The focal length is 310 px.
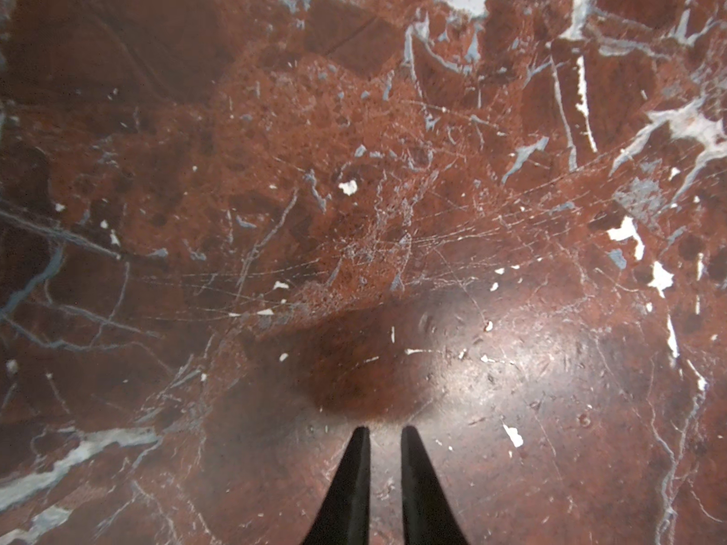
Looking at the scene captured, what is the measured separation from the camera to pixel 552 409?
11.9 cm

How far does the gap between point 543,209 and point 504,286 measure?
0.031 meters

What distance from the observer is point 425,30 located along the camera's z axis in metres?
0.106

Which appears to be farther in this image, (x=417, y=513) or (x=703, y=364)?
(x=703, y=364)

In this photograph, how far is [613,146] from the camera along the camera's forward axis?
0.356ft

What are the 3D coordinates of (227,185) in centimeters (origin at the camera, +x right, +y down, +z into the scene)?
(-4.8, -2.9, 11.4)

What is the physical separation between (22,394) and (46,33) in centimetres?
12.0

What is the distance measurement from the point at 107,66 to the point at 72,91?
1.4 cm

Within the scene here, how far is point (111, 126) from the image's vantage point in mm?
113

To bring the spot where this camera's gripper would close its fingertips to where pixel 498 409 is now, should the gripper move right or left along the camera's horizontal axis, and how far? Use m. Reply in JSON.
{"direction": "right", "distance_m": 0.048}

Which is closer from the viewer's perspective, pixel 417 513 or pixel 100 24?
pixel 417 513

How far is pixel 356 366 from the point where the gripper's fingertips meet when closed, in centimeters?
3.1

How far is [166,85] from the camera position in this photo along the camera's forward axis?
111 mm

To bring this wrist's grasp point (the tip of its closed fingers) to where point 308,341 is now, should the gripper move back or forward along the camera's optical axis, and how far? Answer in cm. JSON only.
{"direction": "forward", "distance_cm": 2.5}

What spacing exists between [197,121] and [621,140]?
155mm

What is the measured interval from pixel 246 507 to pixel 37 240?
12.0 centimetres

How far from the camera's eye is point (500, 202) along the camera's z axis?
11.2cm

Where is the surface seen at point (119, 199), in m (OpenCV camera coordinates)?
(-0.086, -0.024, 0.115)

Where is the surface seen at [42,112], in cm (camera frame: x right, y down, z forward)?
(-10.9, -5.1, 11.3)

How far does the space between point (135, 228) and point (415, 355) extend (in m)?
0.111

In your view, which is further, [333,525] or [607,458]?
[607,458]

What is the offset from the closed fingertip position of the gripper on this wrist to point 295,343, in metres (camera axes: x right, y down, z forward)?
(-0.032, -0.025, 0.025)

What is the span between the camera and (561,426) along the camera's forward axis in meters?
0.120

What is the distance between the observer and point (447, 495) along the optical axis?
124mm

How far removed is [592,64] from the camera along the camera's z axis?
106 millimetres
